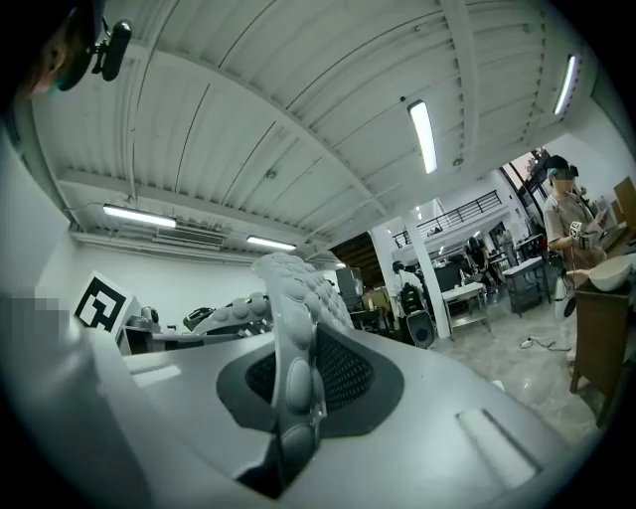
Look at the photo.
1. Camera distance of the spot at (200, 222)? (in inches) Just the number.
89.0
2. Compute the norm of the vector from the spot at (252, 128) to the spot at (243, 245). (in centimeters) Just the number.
278.1
